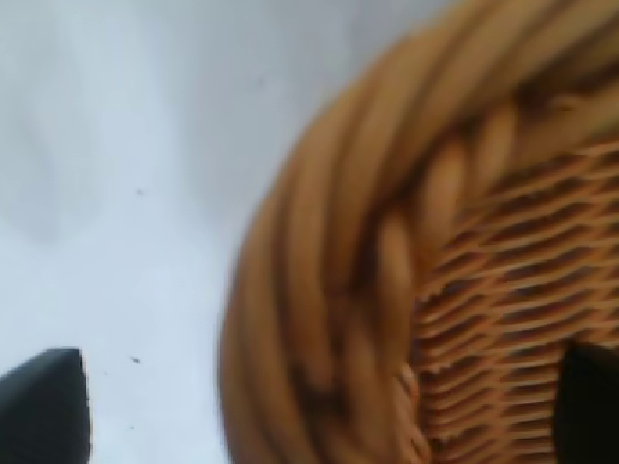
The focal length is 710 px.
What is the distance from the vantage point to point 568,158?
16.2cm

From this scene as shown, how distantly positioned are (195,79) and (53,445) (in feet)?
0.240

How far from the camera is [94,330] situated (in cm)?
15.6

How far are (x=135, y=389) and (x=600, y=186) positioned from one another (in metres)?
0.116

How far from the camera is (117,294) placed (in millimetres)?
154

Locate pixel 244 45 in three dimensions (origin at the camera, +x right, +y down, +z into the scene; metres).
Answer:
(-0.013, -0.037, 0.143)

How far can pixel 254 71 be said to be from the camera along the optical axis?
0.145 m

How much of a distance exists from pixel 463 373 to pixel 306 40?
0.088 m

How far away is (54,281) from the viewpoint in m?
0.151

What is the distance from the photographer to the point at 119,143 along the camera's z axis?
0.475 ft

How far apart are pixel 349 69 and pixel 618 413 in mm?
85

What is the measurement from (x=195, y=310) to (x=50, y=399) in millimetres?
54

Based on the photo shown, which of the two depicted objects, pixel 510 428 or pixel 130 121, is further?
pixel 510 428

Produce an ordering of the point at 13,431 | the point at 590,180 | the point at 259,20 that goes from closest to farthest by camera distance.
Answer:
the point at 13,431, the point at 259,20, the point at 590,180

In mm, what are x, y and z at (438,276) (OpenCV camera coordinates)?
(30, 10, 165)

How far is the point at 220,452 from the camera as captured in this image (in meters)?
0.172

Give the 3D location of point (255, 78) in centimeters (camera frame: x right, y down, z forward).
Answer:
(-1.1, -3.1, 14.6)

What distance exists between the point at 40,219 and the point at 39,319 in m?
0.022

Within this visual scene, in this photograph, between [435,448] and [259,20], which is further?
[435,448]

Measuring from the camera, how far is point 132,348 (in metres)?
0.159

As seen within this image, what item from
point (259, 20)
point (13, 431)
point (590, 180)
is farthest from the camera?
point (590, 180)

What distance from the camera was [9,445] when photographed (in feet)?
0.314
